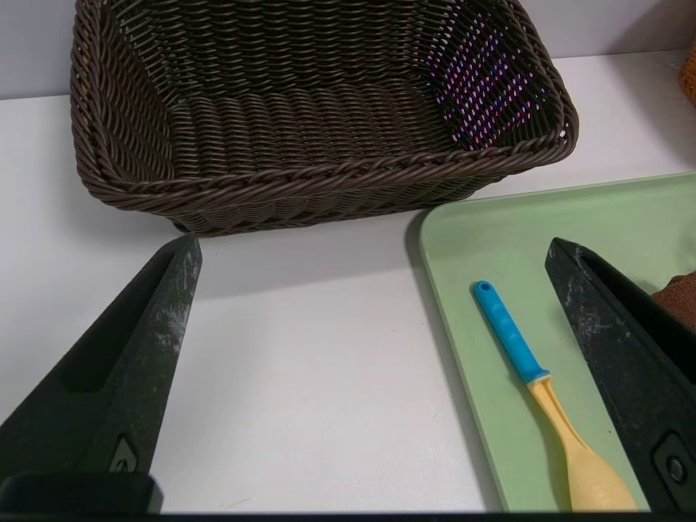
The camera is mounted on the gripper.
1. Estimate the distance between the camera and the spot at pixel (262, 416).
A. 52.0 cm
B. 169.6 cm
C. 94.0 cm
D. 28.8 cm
D
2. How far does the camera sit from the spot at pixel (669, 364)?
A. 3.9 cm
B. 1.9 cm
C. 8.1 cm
C
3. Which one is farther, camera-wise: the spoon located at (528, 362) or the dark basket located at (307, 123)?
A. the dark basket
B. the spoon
A
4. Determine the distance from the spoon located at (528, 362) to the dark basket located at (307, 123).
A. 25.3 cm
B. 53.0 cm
A
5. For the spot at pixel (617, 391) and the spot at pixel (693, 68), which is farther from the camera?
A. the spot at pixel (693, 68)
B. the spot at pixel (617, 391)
A
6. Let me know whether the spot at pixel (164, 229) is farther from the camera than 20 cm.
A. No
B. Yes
B
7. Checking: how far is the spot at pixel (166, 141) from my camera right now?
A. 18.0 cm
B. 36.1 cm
B
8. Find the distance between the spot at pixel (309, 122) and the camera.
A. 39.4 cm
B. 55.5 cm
A
